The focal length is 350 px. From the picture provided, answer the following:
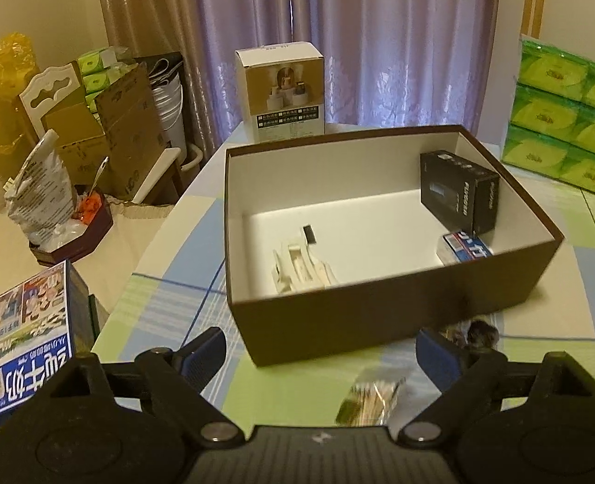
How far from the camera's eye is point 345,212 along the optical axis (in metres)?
0.50

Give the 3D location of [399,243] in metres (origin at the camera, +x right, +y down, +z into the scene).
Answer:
(0.138, 0.002, 0.454)

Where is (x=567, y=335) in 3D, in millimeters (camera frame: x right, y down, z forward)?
(334, 116, 323)

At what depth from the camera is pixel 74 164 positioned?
100.8 centimetres

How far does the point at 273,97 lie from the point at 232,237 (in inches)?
11.63

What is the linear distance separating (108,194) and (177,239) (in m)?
0.78

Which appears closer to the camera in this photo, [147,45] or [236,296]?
[236,296]

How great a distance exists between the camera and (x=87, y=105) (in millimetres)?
891

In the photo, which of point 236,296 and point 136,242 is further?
point 136,242

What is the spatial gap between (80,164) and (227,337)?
3.278 feet

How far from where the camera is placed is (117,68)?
1.10m

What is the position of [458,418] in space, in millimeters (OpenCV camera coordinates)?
(34, 38, 61)

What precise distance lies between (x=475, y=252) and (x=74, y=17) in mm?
1990

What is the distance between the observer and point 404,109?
1.43 metres

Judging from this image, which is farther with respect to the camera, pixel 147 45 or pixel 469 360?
pixel 147 45

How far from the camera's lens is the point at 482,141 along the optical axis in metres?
1.31

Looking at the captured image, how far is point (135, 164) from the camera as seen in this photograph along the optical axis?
115.8 centimetres

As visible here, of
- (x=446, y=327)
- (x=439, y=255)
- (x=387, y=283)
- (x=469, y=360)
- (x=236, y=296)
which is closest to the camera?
(x=469, y=360)

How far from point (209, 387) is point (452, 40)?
1435 mm

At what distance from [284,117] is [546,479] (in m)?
0.60

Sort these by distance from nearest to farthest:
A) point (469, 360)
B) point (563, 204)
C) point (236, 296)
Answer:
point (469, 360) < point (236, 296) < point (563, 204)

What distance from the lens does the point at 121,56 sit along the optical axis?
112.7 centimetres

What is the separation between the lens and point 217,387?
1.094 ft
